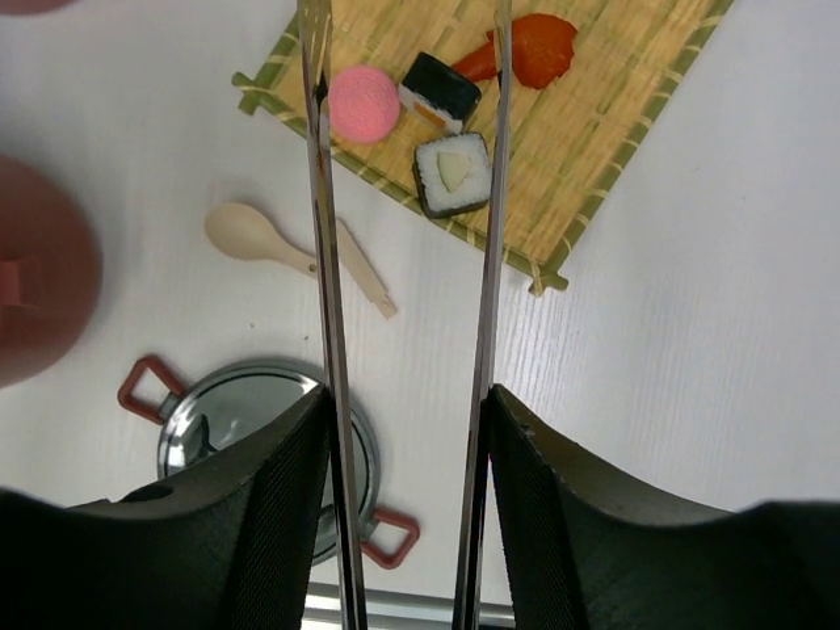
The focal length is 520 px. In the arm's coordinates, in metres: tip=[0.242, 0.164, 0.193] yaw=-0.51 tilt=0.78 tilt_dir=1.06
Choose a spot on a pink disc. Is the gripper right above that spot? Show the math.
Pink disc: at (362, 97)
Spot straight below the gripper: (411, 324)
Gap right in the image ≈ -0.030 m
Gap up in the image ≈ 0.135 m
Image right, in the arm's axes = (cos(yaw), sin(yaw)) = (cos(-0.51), sin(-0.51)) = (0.873, -0.488)
Image up, in the arm's axes = (-sin(yaw), cos(yaw)) = (0.488, 0.873)
Move = gap right · image right + gap up · image up = -0.030 · (0.873, -0.488) + 0.135 · (0.488, 0.873) = (0.040, 0.132) m
Target = tip + move = (0.242, 0.164) + (0.040, 0.132) = (0.282, 0.296) m
Length of the move = √(0.040² + 0.132²) = 0.138 m
Lined up (within 0.02 m)? 0.138 ≥ 0.02, so no
